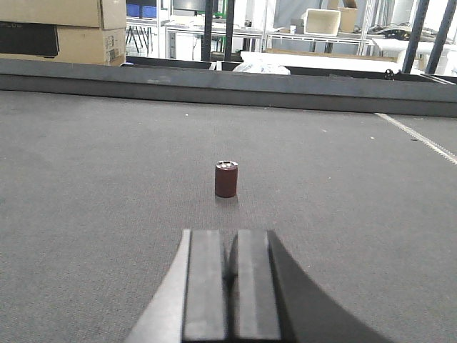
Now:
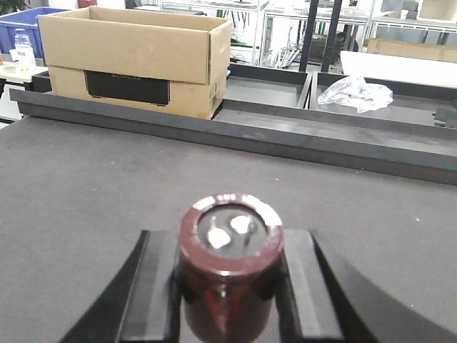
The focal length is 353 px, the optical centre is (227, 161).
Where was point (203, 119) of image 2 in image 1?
[100, 65]
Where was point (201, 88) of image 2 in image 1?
[95, 34]
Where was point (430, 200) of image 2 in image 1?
[334, 120]
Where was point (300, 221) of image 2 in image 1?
[214, 137]
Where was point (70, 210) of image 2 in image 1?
out of view
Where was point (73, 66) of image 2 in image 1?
out of view
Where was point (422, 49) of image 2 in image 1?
[311, 56]
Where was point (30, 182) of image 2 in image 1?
out of view
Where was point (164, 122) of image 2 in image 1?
[54, 73]
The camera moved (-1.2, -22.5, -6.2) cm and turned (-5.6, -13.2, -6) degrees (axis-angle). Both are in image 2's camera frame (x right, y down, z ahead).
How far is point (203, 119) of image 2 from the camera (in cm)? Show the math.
Match in image 1: (100, 65)
Lens distortion: small
Corrected for the turn = (100, 65) rotated by (5.6, 13.2, 6) degrees = (196, 24)
Disparity in y = 24 - 119 = -95 px
Pixels from centre = 24 - 161 = -137 px
Depth = (focal length * move down - pixels from centre * move ahead) / disparity = (353 * (-22.5) - (-137) * (-6.2)) / (-95) = (-7942.5 - 849.4) / (-95) = -8791.9 / (-95) = 92.5 cm
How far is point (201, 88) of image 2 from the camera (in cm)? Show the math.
Match in image 1: (95, 34)
Lens distortion: small
Corrected for the turn = (95, 34) rotated by (5.6, 13.2, 6) degrees = (193, -7)
Disparity in y = -7 - 88 = -95 px
Pixels from centre = -7 - 161 = -168 px
Depth = (focal length * move down - pixels from centre * move ahead) / disparity = (353 * (-22.5) - (-168) * (-6.2)) / (-95) = (-7942.5 - 1041.6) / (-95) = -8984.1 / (-95) = 94.6 cm
